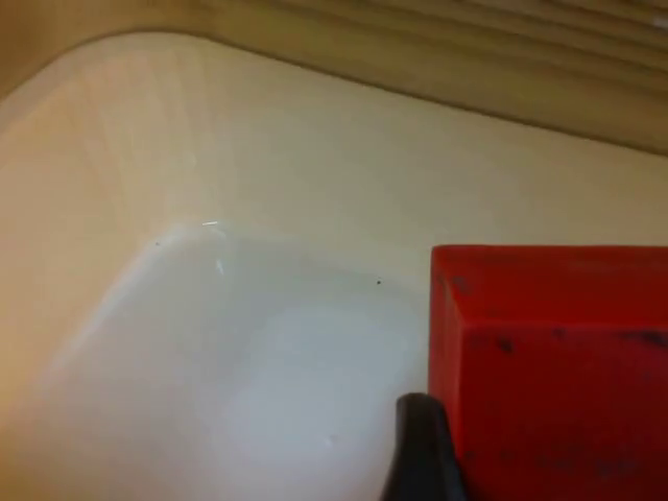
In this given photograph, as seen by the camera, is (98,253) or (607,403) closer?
(607,403)

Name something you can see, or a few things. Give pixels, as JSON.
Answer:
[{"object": "red block", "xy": [553, 365]}]

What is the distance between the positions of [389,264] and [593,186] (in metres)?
0.120

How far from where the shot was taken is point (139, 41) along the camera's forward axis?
297 millimetres

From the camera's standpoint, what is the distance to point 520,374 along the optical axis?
0.086 m

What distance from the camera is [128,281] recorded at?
1.194ft

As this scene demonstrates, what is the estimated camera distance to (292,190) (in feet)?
1.155

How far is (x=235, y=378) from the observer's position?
328 mm

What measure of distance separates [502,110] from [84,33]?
0.185 m

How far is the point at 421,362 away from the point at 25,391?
198 millimetres

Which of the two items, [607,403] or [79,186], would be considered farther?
[79,186]

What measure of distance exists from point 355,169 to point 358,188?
12 millimetres

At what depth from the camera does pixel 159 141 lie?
338 millimetres

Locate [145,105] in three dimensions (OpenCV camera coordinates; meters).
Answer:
(-0.093, -0.081, 0.320)

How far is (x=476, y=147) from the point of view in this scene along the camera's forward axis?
29.0 cm

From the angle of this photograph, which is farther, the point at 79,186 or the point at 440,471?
the point at 79,186

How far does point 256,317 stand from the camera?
352mm

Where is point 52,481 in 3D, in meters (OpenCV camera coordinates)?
(-0.128, 0.097, 0.292)
